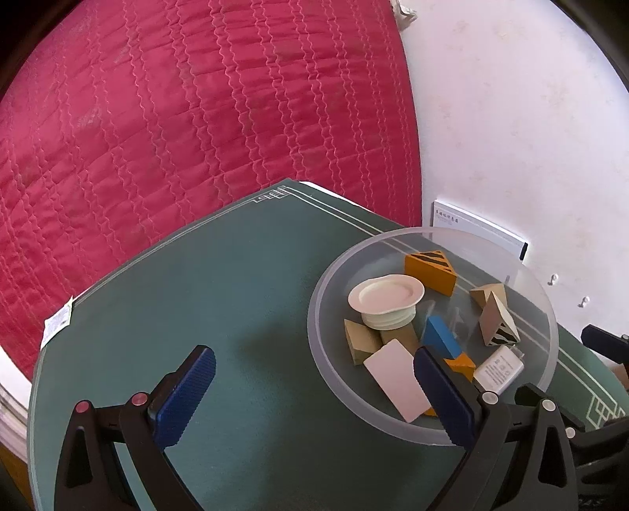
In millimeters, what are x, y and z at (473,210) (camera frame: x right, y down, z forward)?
(552, -227, 689)

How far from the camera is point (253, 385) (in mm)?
178

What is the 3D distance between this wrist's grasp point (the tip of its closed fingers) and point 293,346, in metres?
0.079

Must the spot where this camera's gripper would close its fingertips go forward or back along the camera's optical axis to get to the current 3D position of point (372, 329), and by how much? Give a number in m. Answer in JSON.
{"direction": "forward", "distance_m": 0.049}

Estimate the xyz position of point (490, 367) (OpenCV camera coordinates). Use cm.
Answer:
(11.8, 6.2, 12.2)

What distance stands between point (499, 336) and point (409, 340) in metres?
0.077

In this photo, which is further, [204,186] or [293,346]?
[204,186]

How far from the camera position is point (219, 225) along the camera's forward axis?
443mm

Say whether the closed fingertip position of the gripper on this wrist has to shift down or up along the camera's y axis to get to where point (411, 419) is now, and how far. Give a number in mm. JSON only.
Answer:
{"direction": "down", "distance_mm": 43}

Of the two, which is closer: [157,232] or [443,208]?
[157,232]

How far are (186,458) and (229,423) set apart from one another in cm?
5.0

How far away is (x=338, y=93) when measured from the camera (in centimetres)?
50.6

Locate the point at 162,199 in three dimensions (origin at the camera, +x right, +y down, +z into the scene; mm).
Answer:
(-341, -171, 447)

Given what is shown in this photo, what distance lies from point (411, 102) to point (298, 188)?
552 mm

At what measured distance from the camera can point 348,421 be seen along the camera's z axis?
14.2cm

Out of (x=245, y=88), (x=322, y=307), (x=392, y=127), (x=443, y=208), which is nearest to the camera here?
(x=322, y=307)

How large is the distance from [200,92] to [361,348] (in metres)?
0.567

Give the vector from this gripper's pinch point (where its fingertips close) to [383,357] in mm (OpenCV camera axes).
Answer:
(45, 17, 14)

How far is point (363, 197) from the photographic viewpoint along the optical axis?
0.695 metres

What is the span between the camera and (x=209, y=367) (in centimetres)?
9.8

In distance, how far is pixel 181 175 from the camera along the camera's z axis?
446 millimetres

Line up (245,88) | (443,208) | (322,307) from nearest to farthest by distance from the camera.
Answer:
(322,307), (245,88), (443,208)

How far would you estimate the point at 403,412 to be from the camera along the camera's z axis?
0.368ft

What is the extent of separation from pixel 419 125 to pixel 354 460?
92.9 cm

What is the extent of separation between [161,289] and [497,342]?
16.41 inches

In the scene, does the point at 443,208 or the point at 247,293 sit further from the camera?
the point at 443,208

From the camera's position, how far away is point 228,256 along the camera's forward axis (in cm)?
34.1
